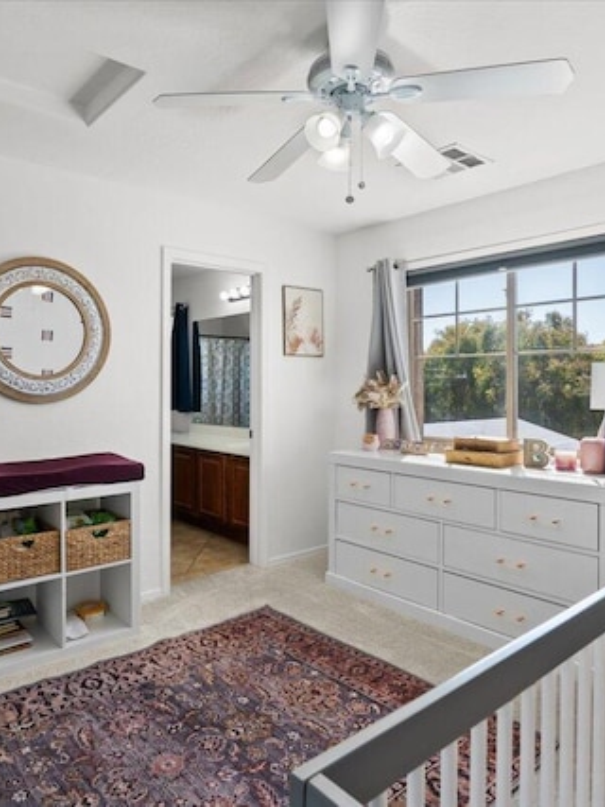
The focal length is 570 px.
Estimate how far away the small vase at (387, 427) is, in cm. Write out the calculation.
Opposite edges: (386, 408), (388, 446)
True size ≈ 25.4 cm
Size in the image = sqrt((388 - 386)^2 + (446 - 408)^2) = 38 px
Depth = focal length * true size / size in the image = 570 * 25.4 / 38 = 381.0 cm
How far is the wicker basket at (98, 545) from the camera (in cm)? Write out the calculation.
Opposite edges: (65, 551), (131, 539)
True size ≈ 32.5 cm
Size in the image = sqrt((131 - 65)^2 + (551 - 539)^2) = 67 px
Depth = focal length * true size / size in the image = 570 * 32.5 / 67 = 276.5 cm
